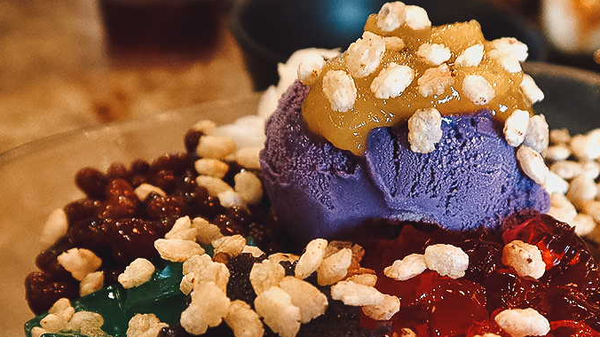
Input: What's the straight distance from the dark ceramic bowl at column 349, row 14 over to the halo-halo dessert at column 389, row 301? In centimetres, please. Reply in plain English.
Output: roughly 20.4 centimetres
Input: wondering how long the purple ice cream scoop is
In centimetres, please. Reply in plain English.
Output: Estimated 5.9 centimetres.
Input: Could you estimate how far the purple ice cream scoop is from the camera? In centimetres, please. Reply in plain English.
Output: Looks like 18.7 centimetres.
